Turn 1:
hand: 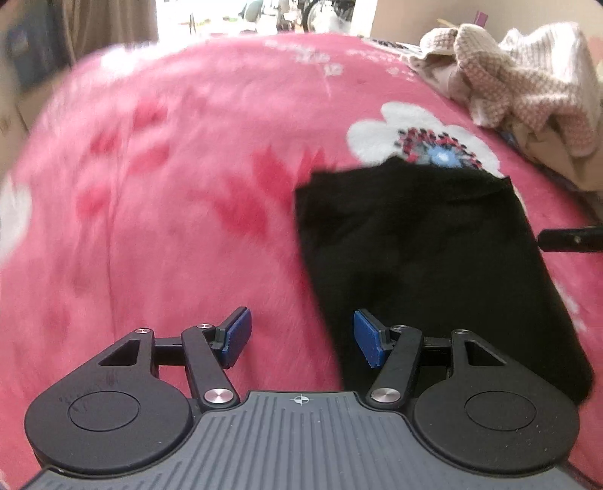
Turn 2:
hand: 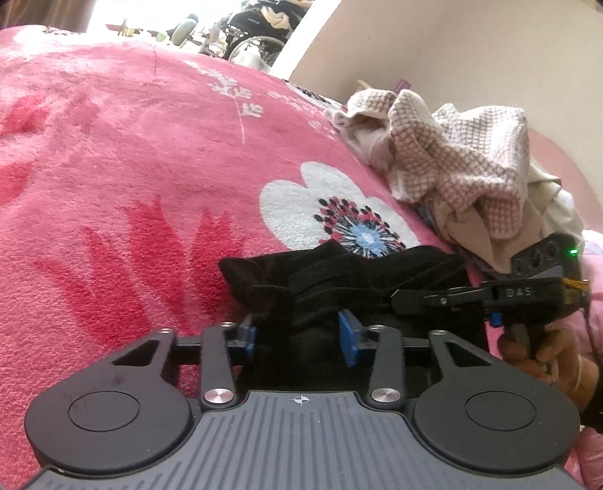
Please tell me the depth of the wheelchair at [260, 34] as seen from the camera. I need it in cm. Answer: 151.4 cm
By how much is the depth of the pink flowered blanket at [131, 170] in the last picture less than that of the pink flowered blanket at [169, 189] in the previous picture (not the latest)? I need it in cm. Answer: 3.9 cm
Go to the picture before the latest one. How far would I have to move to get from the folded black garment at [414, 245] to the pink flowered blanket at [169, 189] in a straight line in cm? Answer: 20.3 cm
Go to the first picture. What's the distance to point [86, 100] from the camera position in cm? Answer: 29.7 cm
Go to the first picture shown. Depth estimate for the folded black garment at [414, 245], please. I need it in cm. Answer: 20.1 cm
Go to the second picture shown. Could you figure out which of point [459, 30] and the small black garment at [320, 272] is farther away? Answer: Point [459, 30]
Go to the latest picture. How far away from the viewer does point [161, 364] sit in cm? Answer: 7.1 cm
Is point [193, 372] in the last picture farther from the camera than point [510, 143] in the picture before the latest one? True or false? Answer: False
